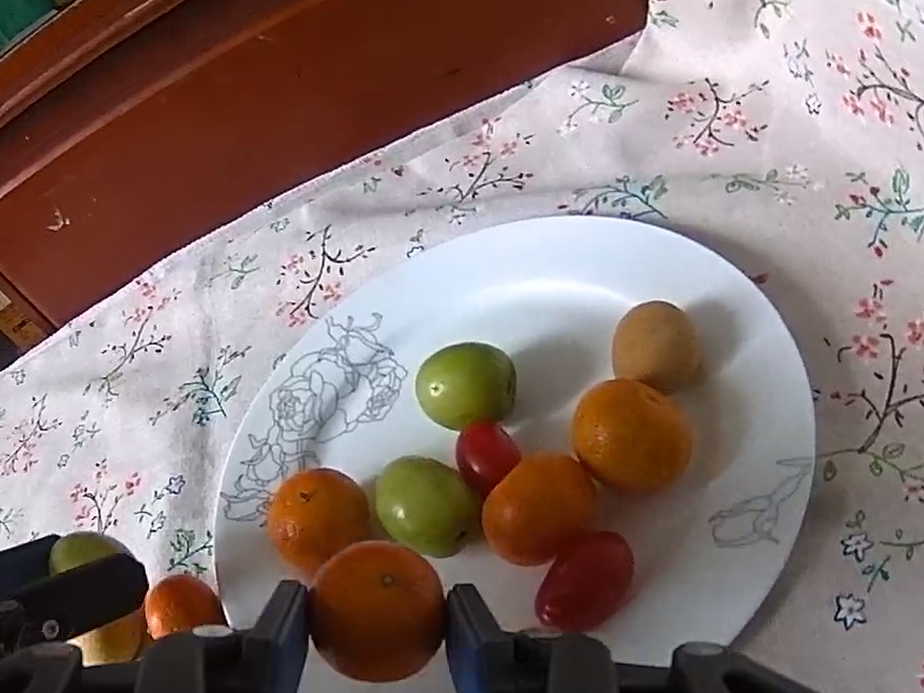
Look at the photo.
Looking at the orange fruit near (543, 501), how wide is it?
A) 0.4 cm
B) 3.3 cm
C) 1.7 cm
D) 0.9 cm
B)
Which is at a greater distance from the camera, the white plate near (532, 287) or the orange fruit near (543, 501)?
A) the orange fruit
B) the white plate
B)
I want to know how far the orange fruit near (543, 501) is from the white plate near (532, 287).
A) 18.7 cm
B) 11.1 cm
B)
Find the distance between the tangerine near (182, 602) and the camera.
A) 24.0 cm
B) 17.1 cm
A)
